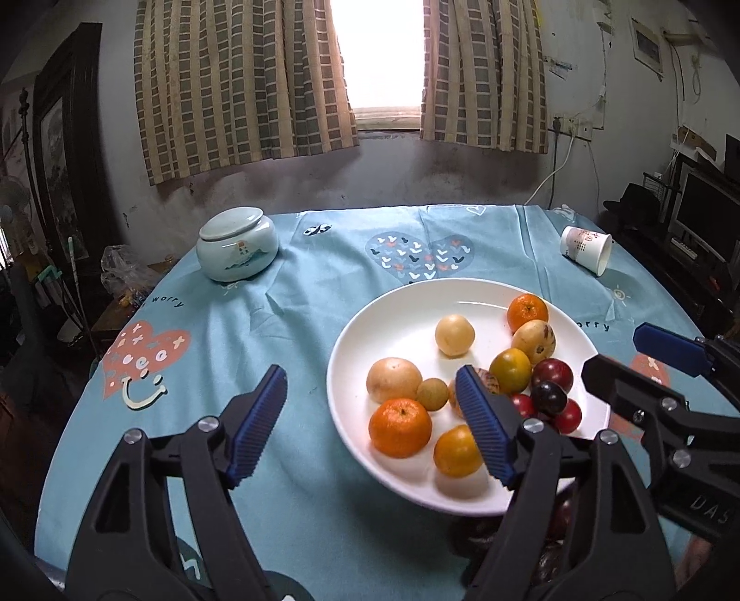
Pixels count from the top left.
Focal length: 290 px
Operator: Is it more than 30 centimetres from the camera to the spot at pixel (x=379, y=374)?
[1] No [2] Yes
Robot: [1]
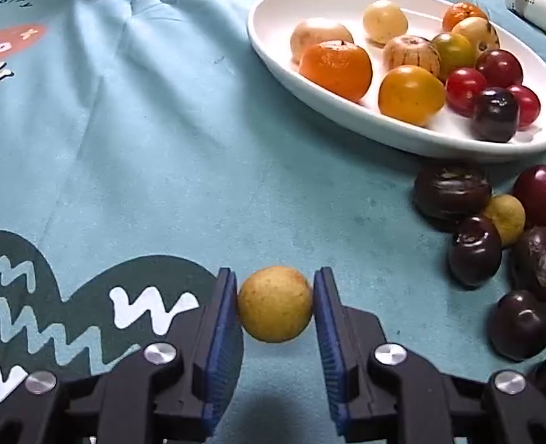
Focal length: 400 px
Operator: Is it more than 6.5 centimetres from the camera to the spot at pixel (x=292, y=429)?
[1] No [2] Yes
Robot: [2]
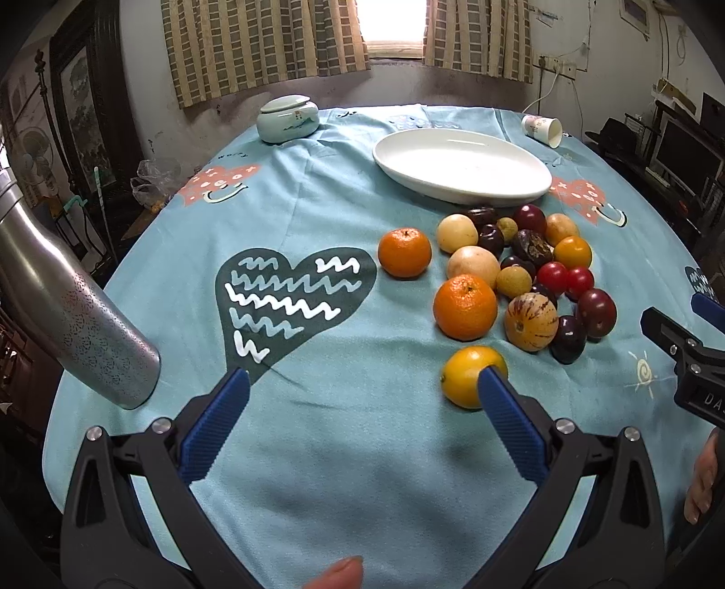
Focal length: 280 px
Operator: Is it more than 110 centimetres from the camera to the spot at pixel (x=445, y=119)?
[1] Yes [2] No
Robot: [2]
